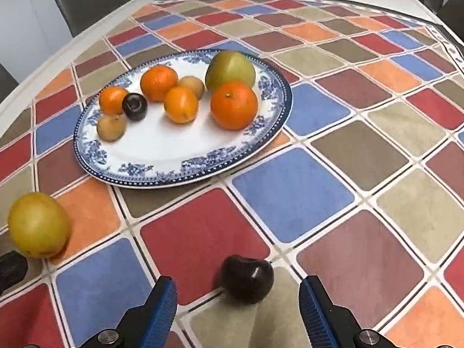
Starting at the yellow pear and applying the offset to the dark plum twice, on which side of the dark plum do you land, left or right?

right

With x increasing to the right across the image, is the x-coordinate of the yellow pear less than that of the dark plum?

yes

